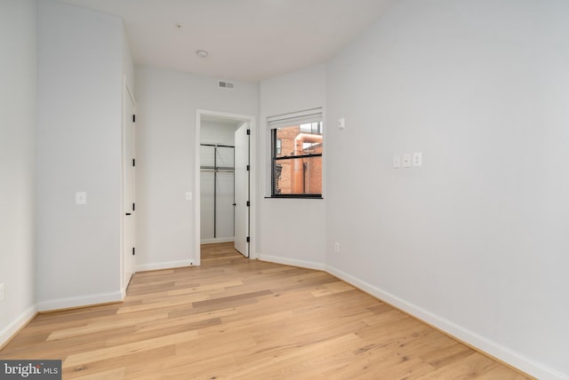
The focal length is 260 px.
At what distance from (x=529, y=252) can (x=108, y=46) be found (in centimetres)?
390

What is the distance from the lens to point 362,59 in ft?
9.65

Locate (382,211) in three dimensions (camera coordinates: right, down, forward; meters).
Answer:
(1.02, 0.23, 2.66)

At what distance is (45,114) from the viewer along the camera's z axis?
2.37 m

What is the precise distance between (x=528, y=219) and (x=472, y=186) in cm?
38

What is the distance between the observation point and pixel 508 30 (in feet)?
5.49

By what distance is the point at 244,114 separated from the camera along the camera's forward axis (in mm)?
4145

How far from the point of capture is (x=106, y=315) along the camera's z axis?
2.33m

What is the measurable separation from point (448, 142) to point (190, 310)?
8.87 ft

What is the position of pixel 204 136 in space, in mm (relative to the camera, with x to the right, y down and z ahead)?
(-1714, -1159, 5523)

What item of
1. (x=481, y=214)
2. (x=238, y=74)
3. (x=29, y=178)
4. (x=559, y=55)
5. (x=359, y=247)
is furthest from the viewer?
(x=238, y=74)

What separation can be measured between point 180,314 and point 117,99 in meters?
2.21

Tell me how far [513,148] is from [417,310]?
4.93ft

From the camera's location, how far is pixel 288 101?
152 inches

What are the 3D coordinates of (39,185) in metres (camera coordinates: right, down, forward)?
(-2.25, -0.04, 2.36)

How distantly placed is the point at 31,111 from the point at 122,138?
695 mm

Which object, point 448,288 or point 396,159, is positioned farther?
point 396,159

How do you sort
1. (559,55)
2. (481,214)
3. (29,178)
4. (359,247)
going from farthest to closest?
(359,247) > (29,178) > (481,214) > (559,55)

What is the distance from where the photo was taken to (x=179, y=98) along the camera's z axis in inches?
148

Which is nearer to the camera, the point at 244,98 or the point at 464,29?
the point at 464,29

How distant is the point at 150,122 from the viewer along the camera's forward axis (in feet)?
11.8

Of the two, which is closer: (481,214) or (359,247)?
(481,214)

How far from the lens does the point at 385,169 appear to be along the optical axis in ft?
8.64
